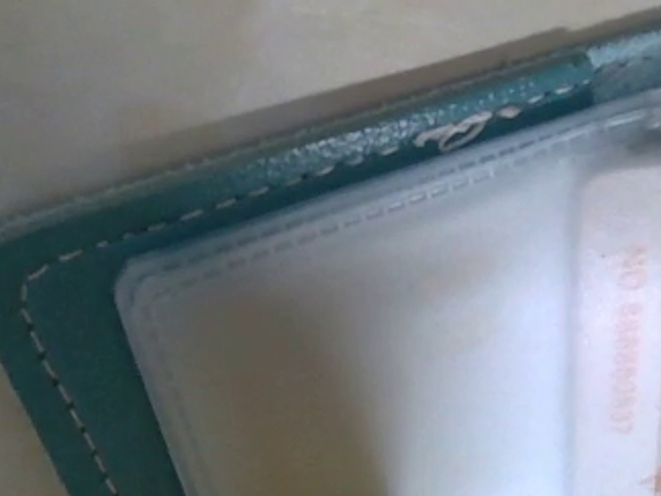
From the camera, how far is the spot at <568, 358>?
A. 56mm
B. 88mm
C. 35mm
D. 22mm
B.
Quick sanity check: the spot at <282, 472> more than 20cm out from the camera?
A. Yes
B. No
B.
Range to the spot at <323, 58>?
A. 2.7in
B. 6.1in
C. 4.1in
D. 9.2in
A.
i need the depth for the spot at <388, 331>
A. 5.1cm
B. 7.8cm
B.
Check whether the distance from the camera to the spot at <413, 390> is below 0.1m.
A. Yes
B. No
A.
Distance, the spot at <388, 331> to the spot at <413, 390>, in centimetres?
0.8cm
